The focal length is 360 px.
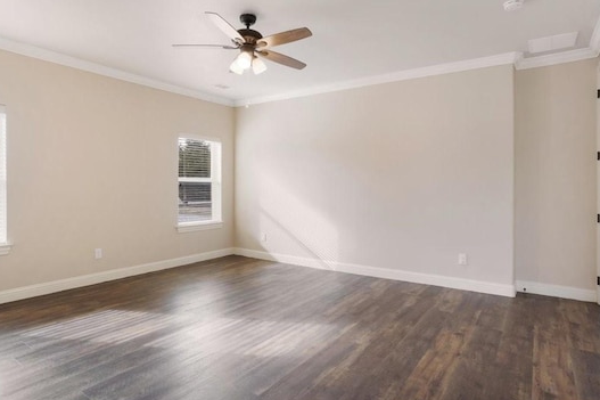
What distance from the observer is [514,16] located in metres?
3.16

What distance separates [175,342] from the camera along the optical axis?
114 inches

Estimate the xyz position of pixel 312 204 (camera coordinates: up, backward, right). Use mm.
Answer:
(-72, -5638, 197)

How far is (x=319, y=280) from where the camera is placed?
190 inches

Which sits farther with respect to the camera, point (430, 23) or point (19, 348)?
point (430, 23)

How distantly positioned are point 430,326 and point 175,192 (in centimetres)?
406

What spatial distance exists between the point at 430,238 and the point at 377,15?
275cm

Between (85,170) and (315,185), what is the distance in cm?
313

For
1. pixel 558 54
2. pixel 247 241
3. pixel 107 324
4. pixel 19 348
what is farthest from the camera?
pixel 247 241

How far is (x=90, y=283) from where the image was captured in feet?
14.8

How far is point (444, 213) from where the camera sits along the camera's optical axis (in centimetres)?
450

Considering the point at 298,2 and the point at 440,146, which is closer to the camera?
the point at 298,2

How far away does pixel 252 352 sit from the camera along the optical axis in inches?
107

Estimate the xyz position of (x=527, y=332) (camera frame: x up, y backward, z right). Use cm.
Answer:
(-114, -310, 196)

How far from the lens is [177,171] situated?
5.55 metres

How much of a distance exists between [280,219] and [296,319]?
2.71 m

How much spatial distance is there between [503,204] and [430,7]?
2351mm

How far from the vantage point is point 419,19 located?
323cm

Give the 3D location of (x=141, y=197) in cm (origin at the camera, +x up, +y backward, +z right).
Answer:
(3, -508, -224)

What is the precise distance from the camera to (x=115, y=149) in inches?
187

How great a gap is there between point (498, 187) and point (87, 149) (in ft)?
16.3

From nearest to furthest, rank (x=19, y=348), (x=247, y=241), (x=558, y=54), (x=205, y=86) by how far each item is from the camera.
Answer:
1. (x=19, y=348)
2. (x=558, y=54)
3. (x=205, y=86)
4. (x=247, y=241)

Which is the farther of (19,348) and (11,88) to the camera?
(11,88)
